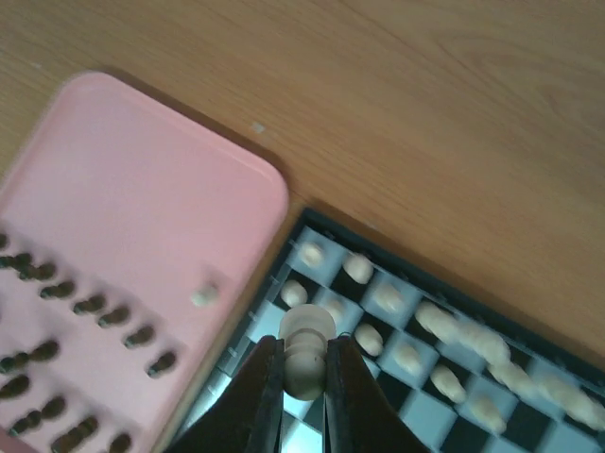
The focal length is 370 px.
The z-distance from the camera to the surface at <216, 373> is 28.2 cm.
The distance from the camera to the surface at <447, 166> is 29.6 cm.
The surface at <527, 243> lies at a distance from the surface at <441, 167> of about 8.8 cm.
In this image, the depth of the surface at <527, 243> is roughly 28.7 cm.
